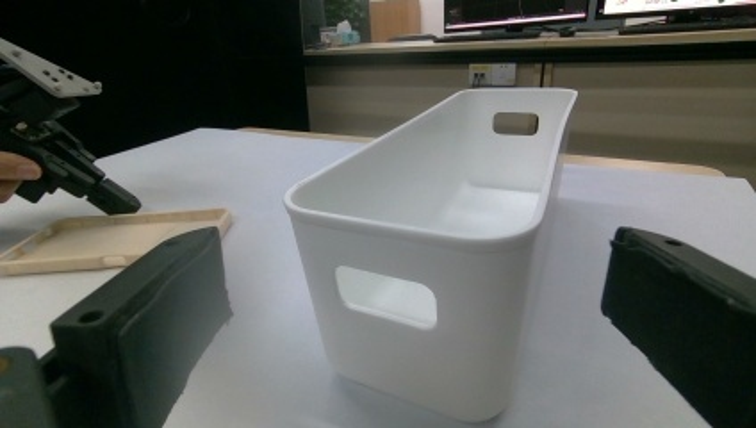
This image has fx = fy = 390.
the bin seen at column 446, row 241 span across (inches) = 3.5
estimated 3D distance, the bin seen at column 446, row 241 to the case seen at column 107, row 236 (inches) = 13.9
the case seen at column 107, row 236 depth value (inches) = 13.8
